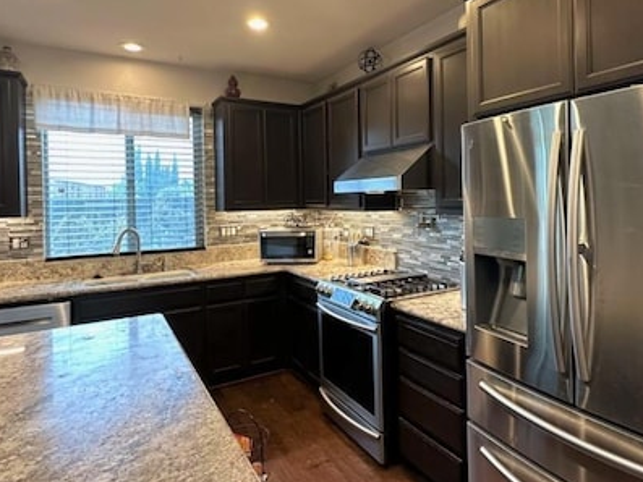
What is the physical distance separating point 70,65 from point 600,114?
403 cm

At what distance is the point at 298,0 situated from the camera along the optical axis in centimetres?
264

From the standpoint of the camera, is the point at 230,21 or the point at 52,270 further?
the point at 52,270

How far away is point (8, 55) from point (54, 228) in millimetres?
1402

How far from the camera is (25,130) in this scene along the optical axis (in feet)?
11.7

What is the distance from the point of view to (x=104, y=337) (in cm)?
191

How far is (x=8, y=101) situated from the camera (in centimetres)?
330

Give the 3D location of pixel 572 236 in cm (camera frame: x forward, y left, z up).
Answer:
(128, -79, 2)

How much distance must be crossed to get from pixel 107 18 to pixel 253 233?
2.29 metres

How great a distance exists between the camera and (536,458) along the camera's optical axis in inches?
59.2

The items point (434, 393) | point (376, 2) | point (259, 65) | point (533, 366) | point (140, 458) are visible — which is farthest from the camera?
point (259, 65)

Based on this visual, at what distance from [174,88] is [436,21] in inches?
99.4

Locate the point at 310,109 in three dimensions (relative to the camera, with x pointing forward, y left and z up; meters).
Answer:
(4.09, 0.09, 1.31)

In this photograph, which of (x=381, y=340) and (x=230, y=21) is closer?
(x=381, y=340)

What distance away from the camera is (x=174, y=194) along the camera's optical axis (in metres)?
4.23

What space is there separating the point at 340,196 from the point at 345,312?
3.85 feet

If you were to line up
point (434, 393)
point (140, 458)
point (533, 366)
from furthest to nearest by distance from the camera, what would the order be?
point (434, 393)
point (533, 366)
point (140, 458)

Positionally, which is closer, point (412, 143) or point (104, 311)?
point (412, 143)

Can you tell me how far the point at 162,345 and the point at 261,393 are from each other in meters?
2.06

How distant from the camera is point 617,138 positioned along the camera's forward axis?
1.14 metres

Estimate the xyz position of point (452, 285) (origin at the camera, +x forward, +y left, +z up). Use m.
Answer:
(2.83, -0.89, -0.29)

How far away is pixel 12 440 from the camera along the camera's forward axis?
45.1 inches

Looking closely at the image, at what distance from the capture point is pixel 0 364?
5.41 ft
